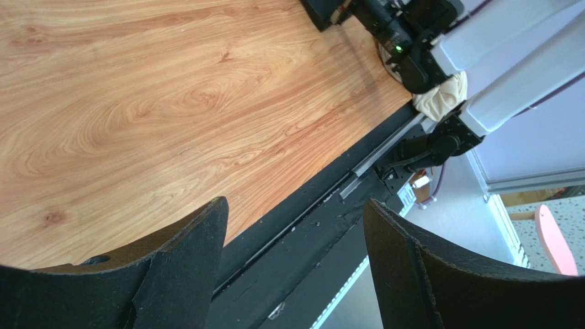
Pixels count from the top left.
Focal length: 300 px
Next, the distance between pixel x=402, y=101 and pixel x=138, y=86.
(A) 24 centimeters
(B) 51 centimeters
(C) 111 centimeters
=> B
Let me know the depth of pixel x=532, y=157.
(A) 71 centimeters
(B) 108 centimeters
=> A
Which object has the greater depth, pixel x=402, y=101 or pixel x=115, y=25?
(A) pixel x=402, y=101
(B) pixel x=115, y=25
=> A
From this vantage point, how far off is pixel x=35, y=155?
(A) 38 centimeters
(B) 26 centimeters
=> B
